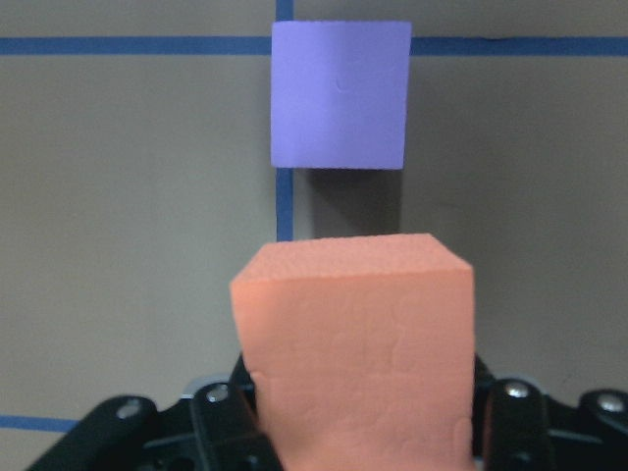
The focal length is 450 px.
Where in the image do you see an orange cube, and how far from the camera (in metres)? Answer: (358, 343), 0.116 m
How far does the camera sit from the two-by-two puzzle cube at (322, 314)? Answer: I'd need a view that shows the two-by-two puzzle cube, and this one doesn't.
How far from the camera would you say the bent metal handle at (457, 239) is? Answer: This image doesn't seem to have a bent metal handle in it.
